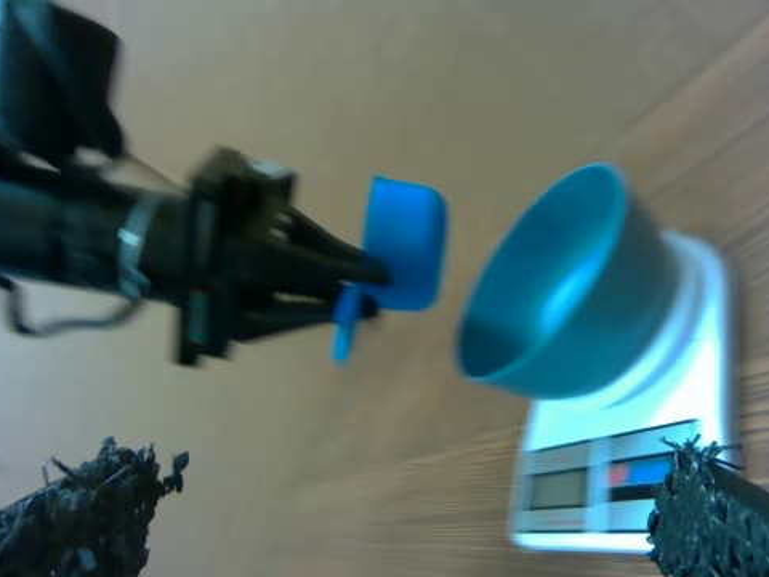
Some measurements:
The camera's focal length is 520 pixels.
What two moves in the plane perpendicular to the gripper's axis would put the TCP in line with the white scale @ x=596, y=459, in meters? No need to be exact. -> 0.11 m right / 0.16 m down.
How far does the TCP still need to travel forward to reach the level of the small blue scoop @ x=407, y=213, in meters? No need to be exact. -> 0.22 m.
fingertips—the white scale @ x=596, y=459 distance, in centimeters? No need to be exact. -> 26 cm.
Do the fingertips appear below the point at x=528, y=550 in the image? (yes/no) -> No.
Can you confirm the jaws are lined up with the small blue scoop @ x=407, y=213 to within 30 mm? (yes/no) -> Yes.
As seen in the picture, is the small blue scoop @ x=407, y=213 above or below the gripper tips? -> Above.
